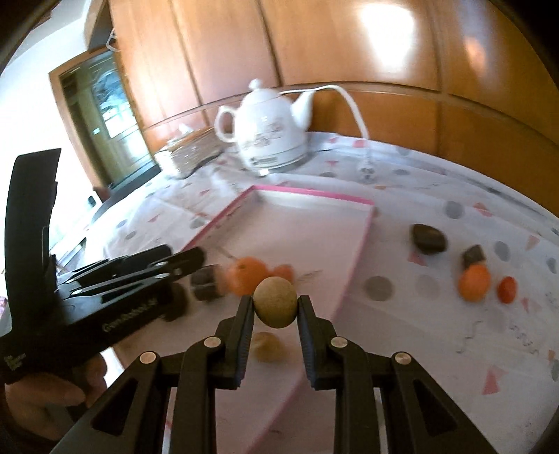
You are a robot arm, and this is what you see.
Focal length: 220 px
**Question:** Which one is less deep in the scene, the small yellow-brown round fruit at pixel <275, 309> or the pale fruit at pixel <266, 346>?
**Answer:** small yellow-brown round fruit

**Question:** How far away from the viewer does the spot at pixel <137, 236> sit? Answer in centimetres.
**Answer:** 37.3

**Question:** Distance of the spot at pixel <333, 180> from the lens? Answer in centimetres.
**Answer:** 31.4

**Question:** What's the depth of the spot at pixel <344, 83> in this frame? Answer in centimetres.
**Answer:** 34.5

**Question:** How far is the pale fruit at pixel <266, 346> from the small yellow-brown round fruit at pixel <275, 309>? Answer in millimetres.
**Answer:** 62

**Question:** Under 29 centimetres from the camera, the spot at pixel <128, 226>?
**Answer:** no

